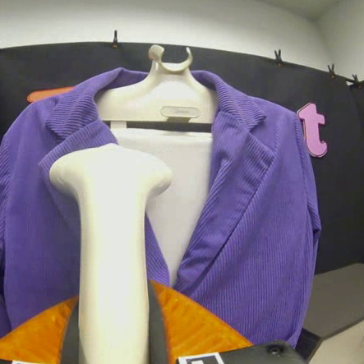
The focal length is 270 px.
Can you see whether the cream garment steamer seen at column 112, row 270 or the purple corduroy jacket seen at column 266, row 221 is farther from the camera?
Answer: purple corduroy jacket
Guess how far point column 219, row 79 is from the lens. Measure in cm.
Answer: 35.0
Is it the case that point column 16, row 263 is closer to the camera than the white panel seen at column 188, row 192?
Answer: yes
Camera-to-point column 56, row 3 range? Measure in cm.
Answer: 137.3
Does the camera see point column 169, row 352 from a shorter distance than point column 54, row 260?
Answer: yes
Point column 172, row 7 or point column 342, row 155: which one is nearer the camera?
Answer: point column 342, row 155
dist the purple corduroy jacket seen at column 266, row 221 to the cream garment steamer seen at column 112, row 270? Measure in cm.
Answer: 23.9
